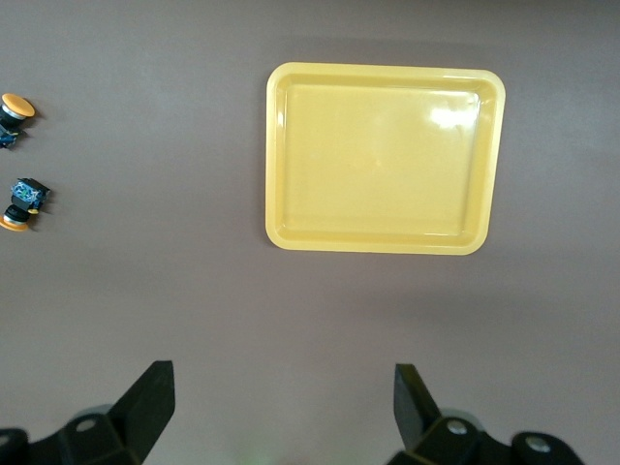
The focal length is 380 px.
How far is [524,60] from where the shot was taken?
0.54m

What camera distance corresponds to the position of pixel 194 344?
24.81 inches

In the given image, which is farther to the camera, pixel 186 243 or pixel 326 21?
pixel 186 243

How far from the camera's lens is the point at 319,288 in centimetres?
61.0

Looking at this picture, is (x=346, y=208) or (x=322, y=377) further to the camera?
(x=322, y=377)

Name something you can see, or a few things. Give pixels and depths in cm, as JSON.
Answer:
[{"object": "yellow tray", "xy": [281, 156], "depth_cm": 55.8}]

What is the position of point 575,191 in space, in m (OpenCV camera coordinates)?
(0.410, -0.066, 0.578)

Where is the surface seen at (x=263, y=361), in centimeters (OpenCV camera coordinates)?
(-8.2, 21.7, 63.7)

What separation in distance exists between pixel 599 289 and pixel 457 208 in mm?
278

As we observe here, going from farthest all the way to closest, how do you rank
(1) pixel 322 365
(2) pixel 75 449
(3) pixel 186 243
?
(1) pixel 322 365, (3) pixel 186 243, (2) pixel 75 449

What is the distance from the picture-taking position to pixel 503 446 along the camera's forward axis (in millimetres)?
104

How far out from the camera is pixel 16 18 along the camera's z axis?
0.53 m

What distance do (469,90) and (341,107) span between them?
0.621 feet

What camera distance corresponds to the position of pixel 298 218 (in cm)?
58.7

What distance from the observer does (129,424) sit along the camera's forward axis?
0.11 m

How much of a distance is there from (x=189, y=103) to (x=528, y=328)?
2.142 feet

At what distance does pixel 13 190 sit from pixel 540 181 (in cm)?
79.2

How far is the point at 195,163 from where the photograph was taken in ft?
1.86
